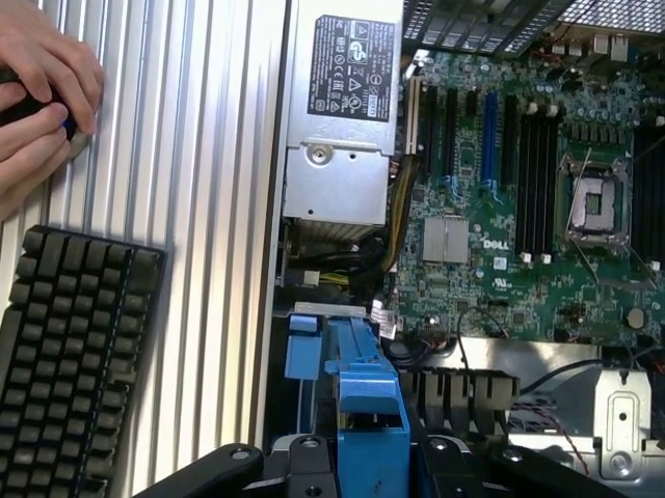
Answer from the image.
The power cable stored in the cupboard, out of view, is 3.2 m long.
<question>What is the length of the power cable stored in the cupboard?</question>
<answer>The power cable stored in the cupboard is 3.2 m long.</answer>
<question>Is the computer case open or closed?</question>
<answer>The computer case is open.</answer>
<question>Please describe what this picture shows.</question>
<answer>The picture shows an overhead view of an opened desktop computer with its green circuit board exposed, beside a ridged metallic surface on which a black keyboard rests and a person's hands are visible, with part of a gripper at the bottom edge.</answer>
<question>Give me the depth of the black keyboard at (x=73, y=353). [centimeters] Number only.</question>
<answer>35.3</answer>
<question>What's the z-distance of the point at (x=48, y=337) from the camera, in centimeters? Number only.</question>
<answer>35.4</answer>
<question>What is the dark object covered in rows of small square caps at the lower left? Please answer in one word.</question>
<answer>Keyboard.</answer>
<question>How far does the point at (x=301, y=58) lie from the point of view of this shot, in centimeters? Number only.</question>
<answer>24.6</answer>
